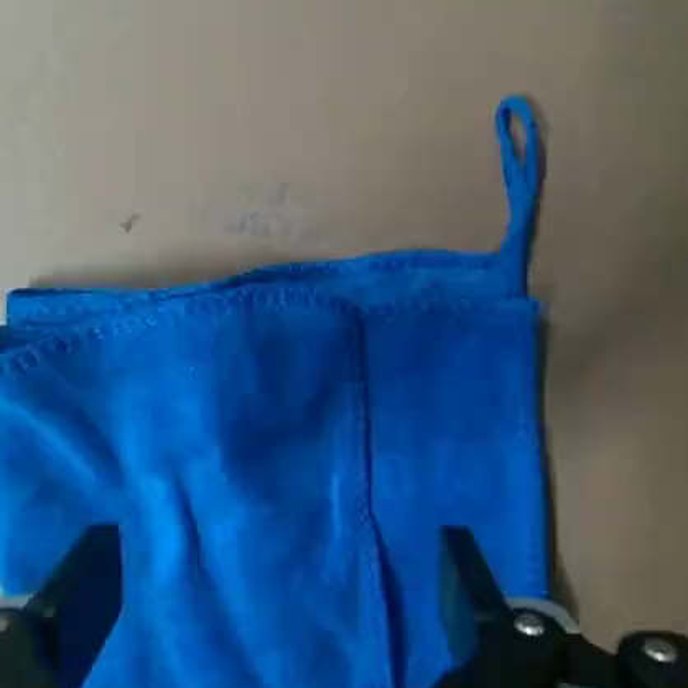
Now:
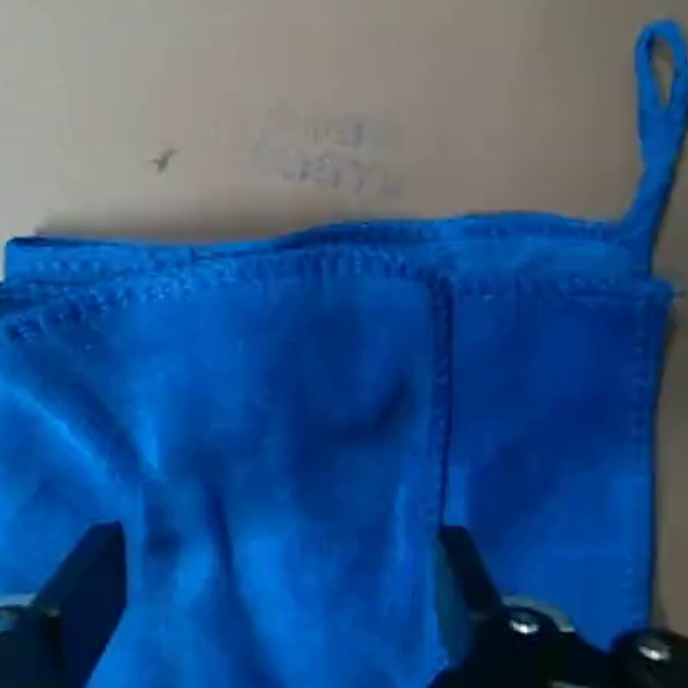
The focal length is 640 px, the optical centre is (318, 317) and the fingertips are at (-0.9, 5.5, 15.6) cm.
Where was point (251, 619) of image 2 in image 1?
[217, 593]
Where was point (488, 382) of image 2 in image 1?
[398, 387]
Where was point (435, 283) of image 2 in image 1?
[347, 310]
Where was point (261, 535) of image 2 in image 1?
[221, 521]
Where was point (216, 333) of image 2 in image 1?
[173, 357]
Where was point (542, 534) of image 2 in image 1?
[453, 510]
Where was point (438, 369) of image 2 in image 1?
[355, 378]
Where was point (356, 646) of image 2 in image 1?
[304, 610]
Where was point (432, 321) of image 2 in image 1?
[347, 340]
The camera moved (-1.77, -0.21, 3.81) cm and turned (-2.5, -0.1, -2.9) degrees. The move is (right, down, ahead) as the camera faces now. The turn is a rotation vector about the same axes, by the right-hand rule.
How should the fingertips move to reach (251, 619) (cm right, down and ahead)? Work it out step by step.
In image 1: (217, 593)
Lens distortion: small
With the camera's turn undone = (217, 593) rotated by (2.5, 0.1, 2.9) degrees = (207, 555)
Shift in y = 555 - 619 = -64 px
Pixels from centre = 555 - 317 = 238 px
Depth = (focal length * move down - pixels from centre * move ahead) / shift = (640 * (-0.21) - 238 * 3.81) / (-64) = (-134.4 - 906.78) / (-64) = -1041.18 / (-64) = 16.3 cm
Right of the camera = (x - centre x) * depth / focal length = (251 - 318) * 16.3 / 640 = -1.7 cm
Down from the camera = (y - centre y) * depth / focal length = (619 - 317) * 16.3 / 640 = 7.7 cm
Offset = (right, down, depth) - fingertips = (-1.7, 7.7, 16.3) - (-0.9, 5.5, 15.6) = (-0.8, 2.2, 0.7) cm
Would closing now pinch that exact spot? no
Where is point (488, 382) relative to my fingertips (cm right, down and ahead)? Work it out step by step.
In image 1: (398, 387)
Lens distortion: small
With the camera's turn undone = (398, 387) rotated by (2.5, 0.1, 2.9) degrees = (396, 363)
Shift in x = 396 - 488 = -92 px
Pixels from centre = 396 - 318 = 78 px
Depth = (focal length * move right - pixels from centre * move ahead) / shift = (640 * (-1.77) - 78 * 3.81) / (-92) = (-1132.8 - 297.18) / (-92) = -1429.98 / (-92) = 15.5 cm
Right of the camera = (x - centre x) * depth / focal length = (488 - 318) * 15.5 / 640 = 4.1 cm
Down from the camera = (y - centre y) * depth / focal length = (382 - 317) * 15.5 / 640 = 1.6 cm
Offset = (right, down, depth) - fingertips = (4.1, 1.6, 15.5) - (-0.9, 5.5, 15.6) = (5.0, -3.9, -0.1) cm
Would closing now pinch that exact spot? no
